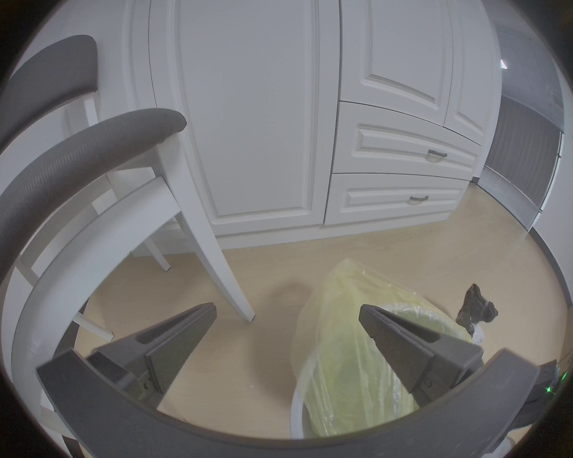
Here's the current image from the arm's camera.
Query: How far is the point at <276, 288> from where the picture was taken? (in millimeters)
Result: 443 millimeters.
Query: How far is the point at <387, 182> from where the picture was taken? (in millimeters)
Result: 438 millimeters.
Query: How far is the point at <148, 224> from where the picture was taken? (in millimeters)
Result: 107 millimeters.
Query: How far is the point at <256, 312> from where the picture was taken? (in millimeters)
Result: 389 millimeters.
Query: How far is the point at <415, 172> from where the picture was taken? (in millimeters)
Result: 421 millimeters.
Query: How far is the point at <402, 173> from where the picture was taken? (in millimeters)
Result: 418 millimeters.
